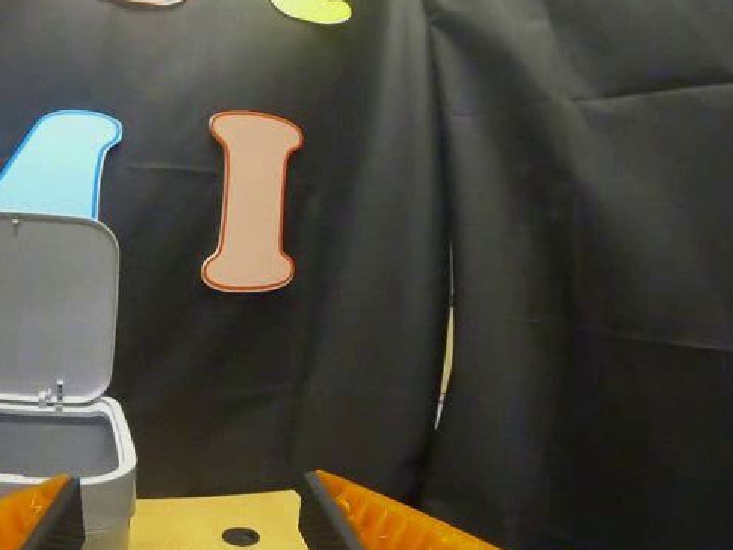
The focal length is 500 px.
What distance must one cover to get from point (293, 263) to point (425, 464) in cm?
46.3

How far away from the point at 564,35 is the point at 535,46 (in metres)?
0.059

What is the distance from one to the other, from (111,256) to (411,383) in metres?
0.555

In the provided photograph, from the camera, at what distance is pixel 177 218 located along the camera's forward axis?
0.610 metres

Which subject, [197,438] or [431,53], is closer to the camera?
[197,438]

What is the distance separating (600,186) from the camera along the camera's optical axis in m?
0.628

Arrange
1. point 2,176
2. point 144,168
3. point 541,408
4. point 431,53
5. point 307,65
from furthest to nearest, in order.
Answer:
point 431,53
point 307,65
point 541,408
point 144,168
point 2,176

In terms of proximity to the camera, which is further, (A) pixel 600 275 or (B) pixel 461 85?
(B) pixel 461 85

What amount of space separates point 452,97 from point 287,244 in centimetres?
41.0

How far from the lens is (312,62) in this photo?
74.4 cm

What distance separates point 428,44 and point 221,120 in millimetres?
450

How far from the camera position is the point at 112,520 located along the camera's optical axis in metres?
0.231

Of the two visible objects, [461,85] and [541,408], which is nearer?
[541,408]

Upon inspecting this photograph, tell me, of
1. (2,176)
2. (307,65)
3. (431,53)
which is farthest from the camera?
(431,53)

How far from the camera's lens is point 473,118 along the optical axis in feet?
2.488

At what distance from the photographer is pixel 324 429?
0.778m

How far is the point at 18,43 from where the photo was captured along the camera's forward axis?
0.484 meters

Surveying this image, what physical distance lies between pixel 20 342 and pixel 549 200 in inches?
27.45

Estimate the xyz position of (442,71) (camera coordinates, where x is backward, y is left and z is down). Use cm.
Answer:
(-79.9, -16.3, -40.2)

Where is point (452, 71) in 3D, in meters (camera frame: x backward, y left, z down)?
(-0.785, -0.180, -0.395)

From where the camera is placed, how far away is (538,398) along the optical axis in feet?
2.200

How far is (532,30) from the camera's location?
689 millimetres

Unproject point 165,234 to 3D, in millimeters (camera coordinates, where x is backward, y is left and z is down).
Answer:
(-601, 266, -62)
